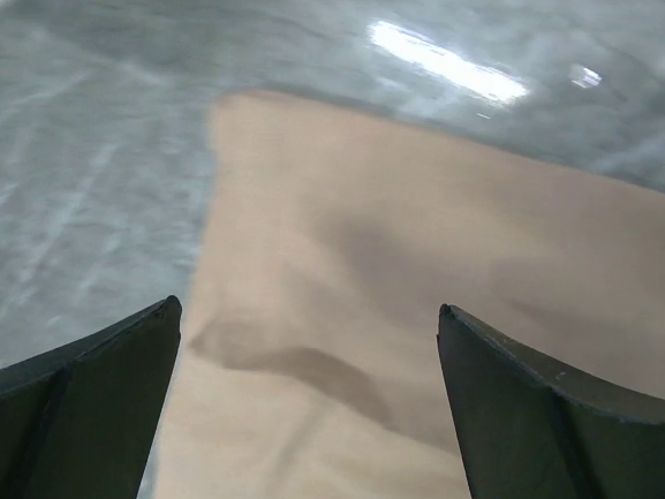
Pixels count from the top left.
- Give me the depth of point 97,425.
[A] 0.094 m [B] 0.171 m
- [A] 0.094 m
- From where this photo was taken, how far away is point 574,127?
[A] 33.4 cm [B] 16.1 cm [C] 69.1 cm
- [B] 16.1 cm
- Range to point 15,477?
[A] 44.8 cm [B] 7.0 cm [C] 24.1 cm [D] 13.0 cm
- [B] 7.0 cm
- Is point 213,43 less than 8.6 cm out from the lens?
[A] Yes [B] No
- [B] No
